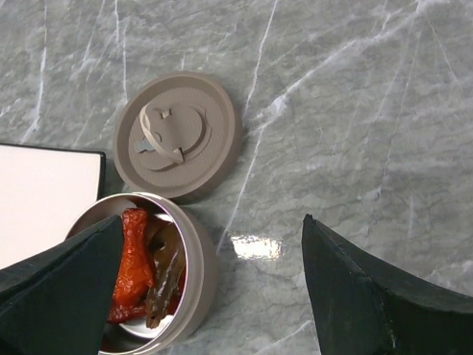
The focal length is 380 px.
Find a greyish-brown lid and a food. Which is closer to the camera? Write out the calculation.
Greyish-brown lid: pixel (179, 131), depth: about 31.8 cm
Food: pixel (149, 288), depth: about 26.4 cm
Compare the depths: 26.4 < 31.8
Closer: food
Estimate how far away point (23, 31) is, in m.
0.451
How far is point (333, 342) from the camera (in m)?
0.106
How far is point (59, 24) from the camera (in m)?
0.432
